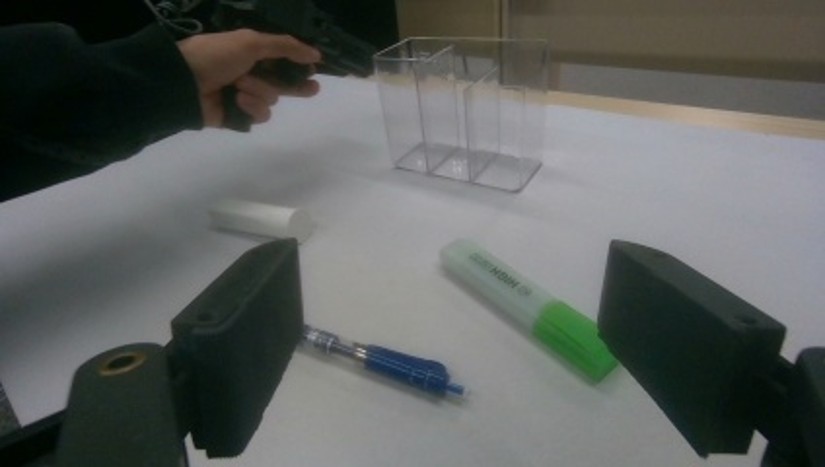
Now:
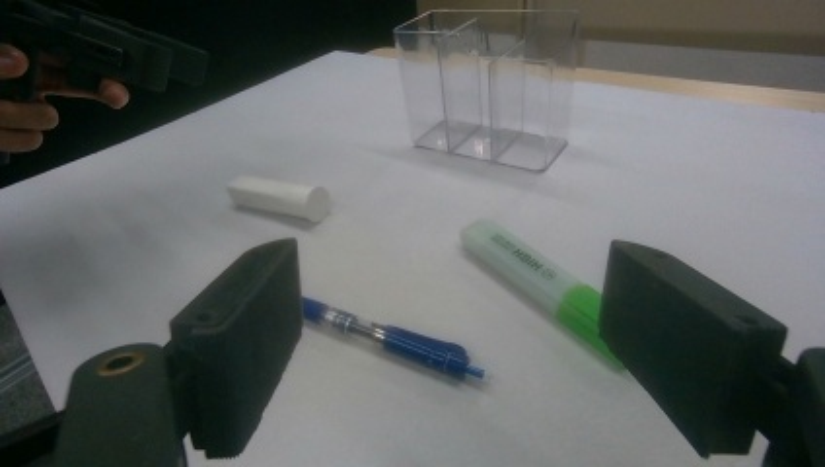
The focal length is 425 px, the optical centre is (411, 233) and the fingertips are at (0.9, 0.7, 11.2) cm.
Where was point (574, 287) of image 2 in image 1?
[549, 303]
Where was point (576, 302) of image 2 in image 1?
[552, 318]
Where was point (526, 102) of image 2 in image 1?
[501, 124]
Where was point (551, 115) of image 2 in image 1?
[525, 137]
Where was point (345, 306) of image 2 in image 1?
[327, 327]
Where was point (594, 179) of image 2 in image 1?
[568, 199]
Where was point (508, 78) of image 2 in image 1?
[484, 102]
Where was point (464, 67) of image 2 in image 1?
[441, 91]
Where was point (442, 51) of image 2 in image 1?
[420, 76]
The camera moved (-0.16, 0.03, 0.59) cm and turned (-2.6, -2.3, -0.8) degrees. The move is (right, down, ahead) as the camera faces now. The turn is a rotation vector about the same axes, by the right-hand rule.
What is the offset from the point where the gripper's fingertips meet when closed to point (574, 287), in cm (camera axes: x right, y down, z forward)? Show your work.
Match in image 1: (549, 303)
Lens distortion: small
Without the rotation = (549, 303) rotated by (2.6, 2.3, 0.8) degrees = (566, 286)
Parallax in x = 566 - 574 = -8 px, too small to triangulate
Depth ≈ 21.3 cm
Right of the camera = (x - centre x) · depth / focal length = (574 - 411) · 21.3 / 425 = 8.2 cm
Down from the camera = (y - centre y) · depth / focal length = (287 - 233) · 21.3 / 425 = 2.7 cm
Offset = (right, down, depth) - fingertips = (8.2, 2.7, 21.3) - (0.9, 0.7, 11.2) = (7.3, 2.0, 10.1) cm
If I closed now, would that point be between the fingertips? no
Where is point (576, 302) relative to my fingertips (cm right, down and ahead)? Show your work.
Match in image 1: (552, 318)
Lens distortion: small
Without the rotation = (552, 318) rotated by (2.6, 2.3, 0.8) degrees = (569, 301)
Parallax in x = 569 - 576 = -7 px, too small to triangulate
Depth ≈ 20.6 cm
Right of the camera = (x - centre x) · depth / focal length = (576 - 411) · 20.6 / 425 = 8.0 cm
Down from the camera = (y - centre y) · depth / focal length = (302 - 233) · 20.6 / 425 = 3.3 cm
Offset = (right, down, depth) - fingertips = (8.0, 3.3, 20.6) - (0.9, 0.7, 11.2) = (7.1, 2.6, 9.4) cm
If I closed now, would that point be between the fingertips? no
